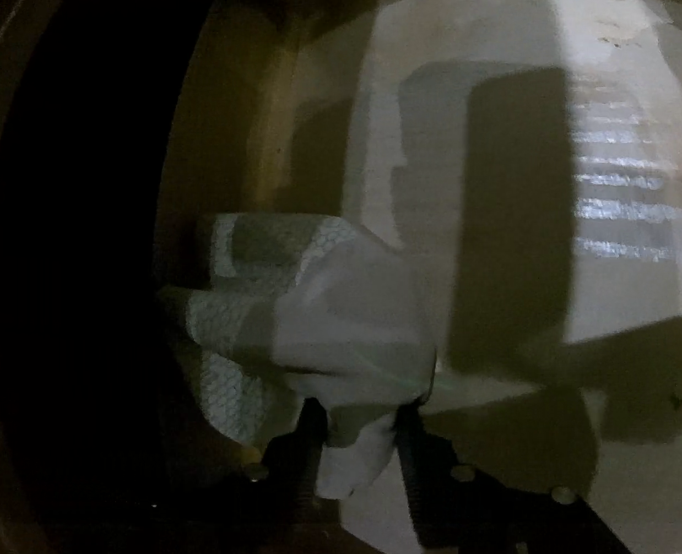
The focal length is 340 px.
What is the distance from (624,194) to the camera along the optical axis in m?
0.069

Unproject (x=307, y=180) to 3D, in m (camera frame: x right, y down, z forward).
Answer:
(-0.017, -0.049, 0.165)

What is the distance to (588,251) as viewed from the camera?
7.7cm

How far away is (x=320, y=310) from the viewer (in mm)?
108

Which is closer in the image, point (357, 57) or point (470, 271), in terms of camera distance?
point (470, 271)

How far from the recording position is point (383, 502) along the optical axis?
12.0 cm

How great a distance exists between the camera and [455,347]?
106 mm

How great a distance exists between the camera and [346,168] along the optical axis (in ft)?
0.482

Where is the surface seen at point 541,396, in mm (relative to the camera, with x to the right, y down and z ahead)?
(60, 34, 84)

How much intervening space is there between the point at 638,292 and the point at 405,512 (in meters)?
0.117

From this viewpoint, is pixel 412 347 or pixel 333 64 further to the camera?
pixel 333 64

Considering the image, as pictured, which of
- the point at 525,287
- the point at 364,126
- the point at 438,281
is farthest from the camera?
the point at 364,126

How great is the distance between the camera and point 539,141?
8.8cm

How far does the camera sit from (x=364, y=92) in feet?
0.465

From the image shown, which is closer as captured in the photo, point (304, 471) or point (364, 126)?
point (304, 471)

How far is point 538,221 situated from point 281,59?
18.9 cm

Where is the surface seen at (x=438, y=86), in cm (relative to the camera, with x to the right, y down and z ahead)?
(3.6, -7.6, 11.4)

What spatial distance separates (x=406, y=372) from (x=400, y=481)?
0.051 meters

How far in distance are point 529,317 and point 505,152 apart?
5.3 centimetres

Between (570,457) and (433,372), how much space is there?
2.17 inches

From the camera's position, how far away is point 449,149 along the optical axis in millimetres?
111

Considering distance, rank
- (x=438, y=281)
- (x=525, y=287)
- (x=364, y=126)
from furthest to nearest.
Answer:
(x=364, y=126), (x=438, y=281), (x=525, y=287)
